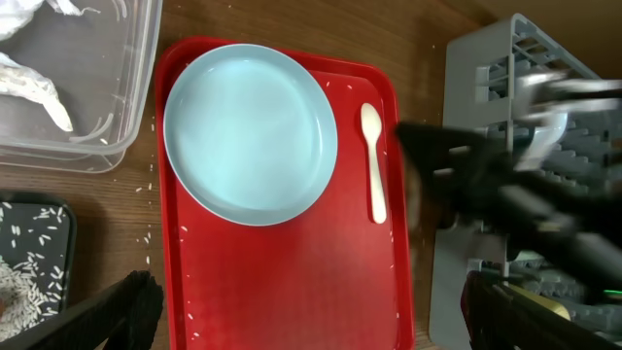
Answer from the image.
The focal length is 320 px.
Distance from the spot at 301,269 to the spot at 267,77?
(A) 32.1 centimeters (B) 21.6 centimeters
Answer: B
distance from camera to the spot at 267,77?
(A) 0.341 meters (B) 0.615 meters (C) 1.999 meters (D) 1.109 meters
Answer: A
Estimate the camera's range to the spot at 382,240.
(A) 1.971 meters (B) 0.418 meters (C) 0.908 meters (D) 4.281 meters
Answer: B
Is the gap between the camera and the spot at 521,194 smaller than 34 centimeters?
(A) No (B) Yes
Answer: B
